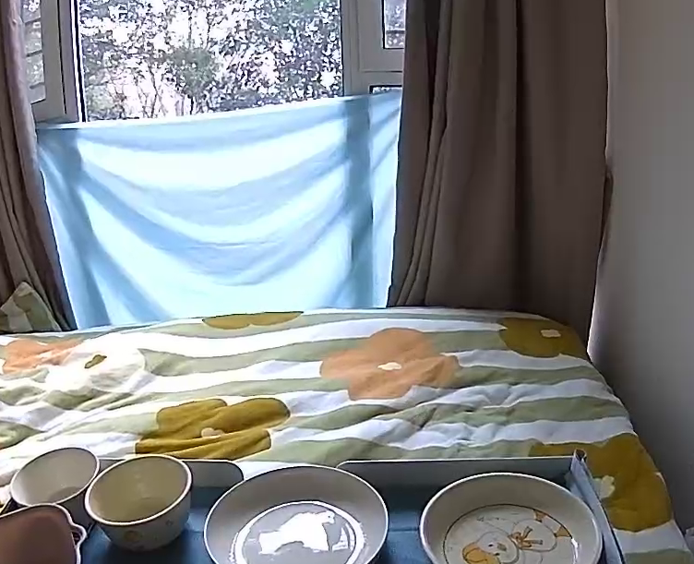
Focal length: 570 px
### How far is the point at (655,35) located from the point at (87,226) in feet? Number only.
5.5

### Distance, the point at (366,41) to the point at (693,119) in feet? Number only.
3.2

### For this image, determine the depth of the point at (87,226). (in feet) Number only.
5.7

